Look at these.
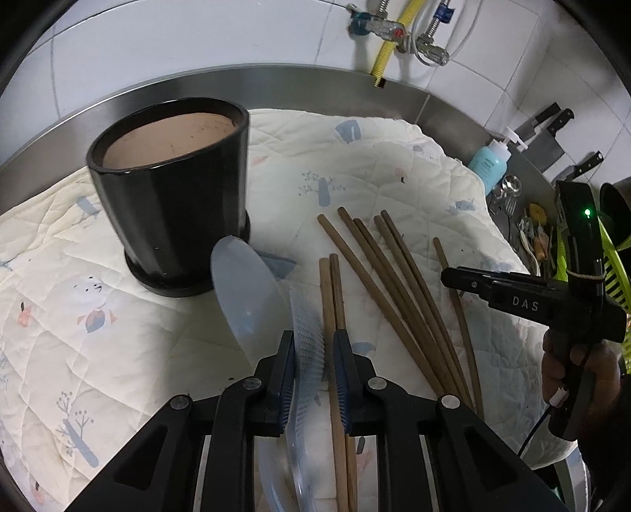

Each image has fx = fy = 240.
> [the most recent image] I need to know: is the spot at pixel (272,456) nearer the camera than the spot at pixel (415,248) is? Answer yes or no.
yes
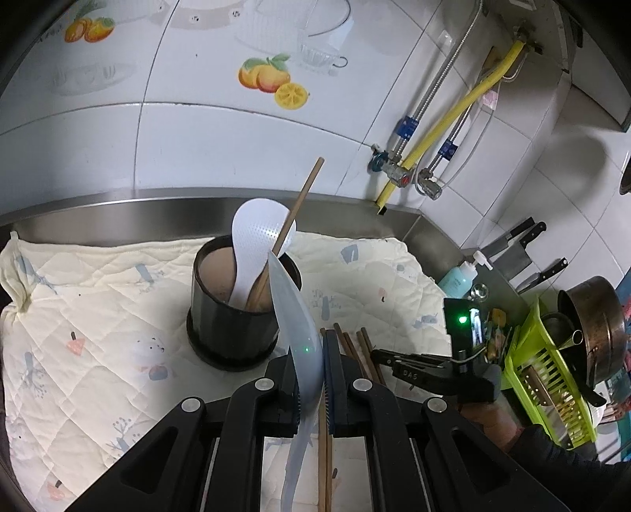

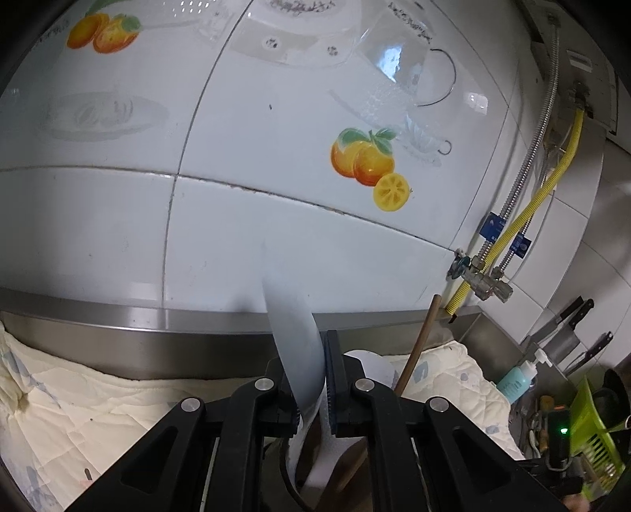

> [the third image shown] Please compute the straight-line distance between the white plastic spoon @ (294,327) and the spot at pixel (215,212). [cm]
roughly 10.5 centimetres
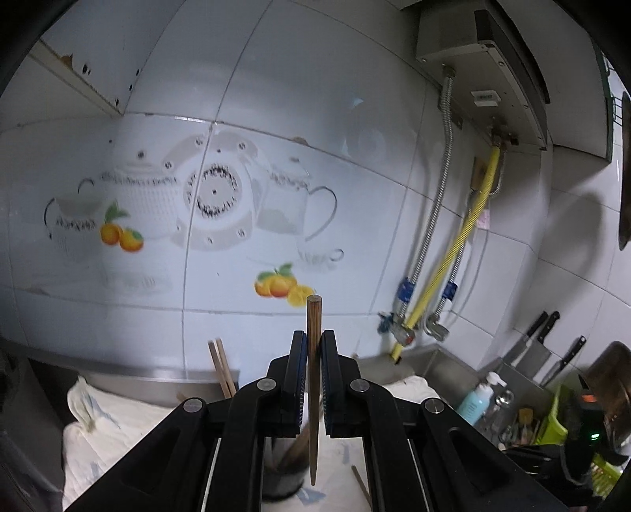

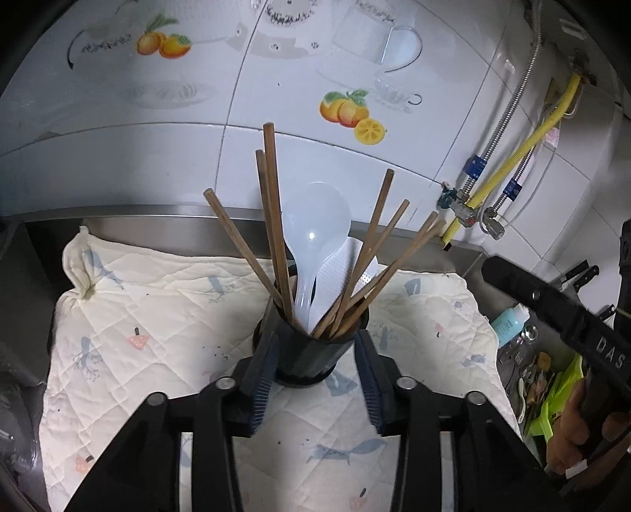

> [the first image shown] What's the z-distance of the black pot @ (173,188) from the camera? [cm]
roughly 9.4 centimetres
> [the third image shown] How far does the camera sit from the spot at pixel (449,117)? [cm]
roughly 18.2 centimetres
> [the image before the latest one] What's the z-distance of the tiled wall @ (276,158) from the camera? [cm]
roughly 28.5 centimetres
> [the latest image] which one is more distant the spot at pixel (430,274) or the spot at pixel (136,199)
the spot at pixel (430,274)
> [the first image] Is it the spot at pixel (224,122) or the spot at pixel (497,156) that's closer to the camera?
the spot at pixel (224,122)
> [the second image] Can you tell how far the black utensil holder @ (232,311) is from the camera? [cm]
roughly 18.2 centimetres
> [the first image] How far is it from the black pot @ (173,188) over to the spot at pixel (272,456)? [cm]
roughly 16.1 centimetres
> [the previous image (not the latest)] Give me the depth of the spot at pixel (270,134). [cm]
roughly 27.0 centimetres
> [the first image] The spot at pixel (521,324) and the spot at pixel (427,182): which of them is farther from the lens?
the spot at pixel (427,182)
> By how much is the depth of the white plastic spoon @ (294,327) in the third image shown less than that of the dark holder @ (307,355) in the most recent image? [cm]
12.7 centimetres
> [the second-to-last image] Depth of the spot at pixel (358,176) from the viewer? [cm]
roughly 34.7 centimetres
